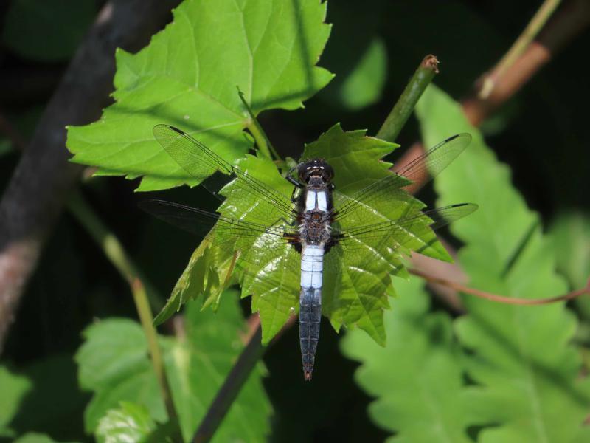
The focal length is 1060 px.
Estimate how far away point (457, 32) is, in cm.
31.0
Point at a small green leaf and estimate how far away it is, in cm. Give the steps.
Pixel: (342, 266)
Opposite edges: (156, 320), (417, 200)
Apparent size = √((417 − 156)² + (320 − 200)²) = 287 px
True size ≈ 5.0 cm
Depth = focal length × true size ÷ apparent size = 1060 × 5.0 ÷ 287 = 18.5 cm
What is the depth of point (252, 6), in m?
0.20
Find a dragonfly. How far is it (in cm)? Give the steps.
Pixel: (304, 218)
Opposite edges: (139, 204), (470, 213)
Apparent size = √((470 − 139)² + (213 − 204)²) = 331 px
True size ≈ 6.0 cm
Depth = focal length × true size ÷ apparent size = 1060 × 6.0 ÷ 331 = 19.2 cm
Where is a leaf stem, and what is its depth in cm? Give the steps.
Pixel: (134, 286)
Opposite edges: (77, 190), (174, 416)
Apparent size = √((174 − 77)² + (416 − 190)²) = 246 px
True size ≈ 5.6 cm
Depth = focal length × true size ÷ apparent size = 1060 × 5.6 ÷ 246 = 24.1 cm
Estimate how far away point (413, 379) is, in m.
0.24
